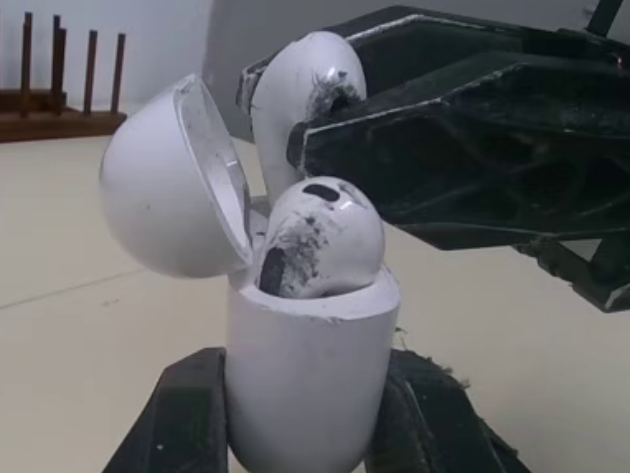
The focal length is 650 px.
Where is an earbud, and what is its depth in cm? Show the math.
Position in the image: (325, 241)
Edge pixels: (268, 230), (383, 251)
Span in pixels = √((383 − 268)² + (251 − 230)²) = 117 px
True span ≈ 1.3 cm
Depth = focal length × true span / span in pixels = 650 × 1.3 / 117 = 7.2 cm
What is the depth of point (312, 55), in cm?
8.5
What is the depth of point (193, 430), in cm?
6.9
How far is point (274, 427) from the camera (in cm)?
7.6
